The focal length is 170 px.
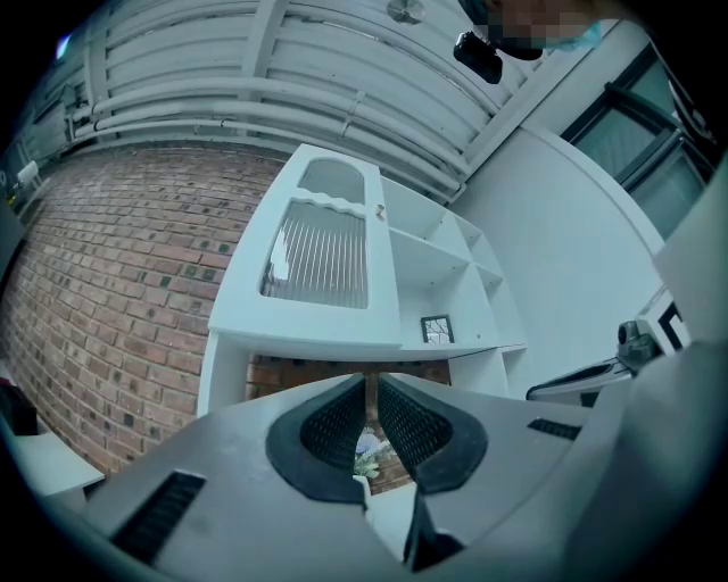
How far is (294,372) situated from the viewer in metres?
0.453

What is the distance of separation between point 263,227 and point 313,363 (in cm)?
40.0

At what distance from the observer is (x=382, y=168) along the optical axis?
3.674 feet

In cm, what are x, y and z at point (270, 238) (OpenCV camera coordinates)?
(-16.9, -9.1, 26.7)

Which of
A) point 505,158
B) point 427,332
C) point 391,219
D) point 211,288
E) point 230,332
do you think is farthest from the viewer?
point 505,158

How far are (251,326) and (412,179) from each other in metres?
1.442

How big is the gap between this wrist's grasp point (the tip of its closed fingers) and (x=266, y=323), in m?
0.176

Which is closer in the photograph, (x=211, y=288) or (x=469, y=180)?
(x=211, y=288)

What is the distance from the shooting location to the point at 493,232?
3.570 ft

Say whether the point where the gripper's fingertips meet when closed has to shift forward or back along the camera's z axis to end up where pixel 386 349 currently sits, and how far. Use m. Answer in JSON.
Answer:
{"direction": "forward", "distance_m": 0.188}

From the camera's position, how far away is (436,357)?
526 mm

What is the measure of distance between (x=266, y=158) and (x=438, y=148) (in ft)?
3.735

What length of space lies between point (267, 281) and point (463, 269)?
64.9cm

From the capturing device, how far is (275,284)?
0.247 meters

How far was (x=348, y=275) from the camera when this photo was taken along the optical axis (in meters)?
0.309

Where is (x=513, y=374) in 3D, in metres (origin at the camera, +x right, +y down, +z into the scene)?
(0.627, 0.364, 0.563)

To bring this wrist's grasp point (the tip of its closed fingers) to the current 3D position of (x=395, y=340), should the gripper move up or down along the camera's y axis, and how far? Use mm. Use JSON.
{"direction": "down", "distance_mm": 29}

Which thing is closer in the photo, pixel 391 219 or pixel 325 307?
pixel 325 307

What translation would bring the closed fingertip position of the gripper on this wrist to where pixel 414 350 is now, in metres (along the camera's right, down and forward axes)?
(0.087, 0.069, 0.221)

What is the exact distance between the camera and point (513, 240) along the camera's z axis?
36.85 inches

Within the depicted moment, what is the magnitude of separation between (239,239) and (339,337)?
1.995ft

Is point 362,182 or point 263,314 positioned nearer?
point 263,314

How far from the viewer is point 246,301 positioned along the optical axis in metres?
0.210

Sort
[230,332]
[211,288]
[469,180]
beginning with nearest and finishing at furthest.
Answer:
[230,332] → [211,288] → [469,180]

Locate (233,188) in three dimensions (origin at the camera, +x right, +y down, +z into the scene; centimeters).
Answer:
(-65.2, -49.9, 63.5)

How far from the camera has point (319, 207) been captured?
35.9 centimetres

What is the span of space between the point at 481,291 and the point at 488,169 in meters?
1.384
